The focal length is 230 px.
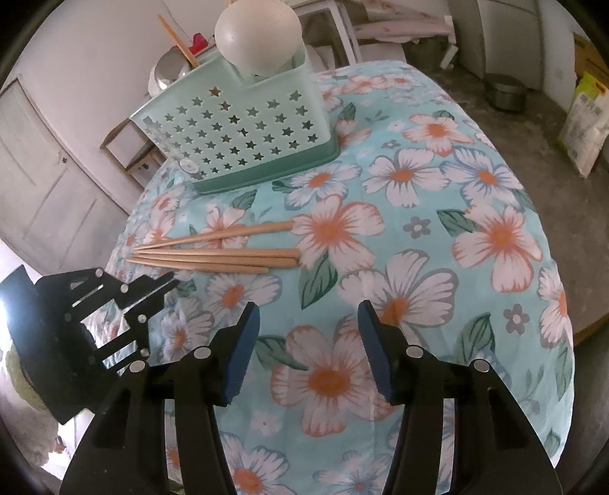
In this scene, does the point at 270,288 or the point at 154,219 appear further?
the point at 154,219

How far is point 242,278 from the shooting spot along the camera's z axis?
16.6cm

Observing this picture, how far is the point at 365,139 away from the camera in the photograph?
0.21 metres

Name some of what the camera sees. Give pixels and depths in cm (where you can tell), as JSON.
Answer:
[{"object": "worktop", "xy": [437, 266], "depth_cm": 12.2}, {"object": "pale ladle bowl", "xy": [259, 32]}]

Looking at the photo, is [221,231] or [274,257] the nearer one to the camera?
[274,257]

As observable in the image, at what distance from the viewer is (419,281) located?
12.2 cm

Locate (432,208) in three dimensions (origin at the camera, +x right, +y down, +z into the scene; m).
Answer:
(0.082, -0.028, 0.142)

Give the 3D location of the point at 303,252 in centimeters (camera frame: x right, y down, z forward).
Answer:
(-0.5, 0.2, 16.1)

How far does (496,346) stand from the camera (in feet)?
0.28

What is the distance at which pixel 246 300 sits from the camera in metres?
0.15

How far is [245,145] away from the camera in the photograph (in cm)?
19.6

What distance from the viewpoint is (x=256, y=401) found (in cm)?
11.5

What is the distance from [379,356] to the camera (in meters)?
0.08

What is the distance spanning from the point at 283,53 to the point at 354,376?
0.629 feet

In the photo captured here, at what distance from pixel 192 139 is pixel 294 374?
0.700ft

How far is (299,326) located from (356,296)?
0.125ft

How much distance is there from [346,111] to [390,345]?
0.25m

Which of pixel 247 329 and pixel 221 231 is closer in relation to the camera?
pixel 247 329
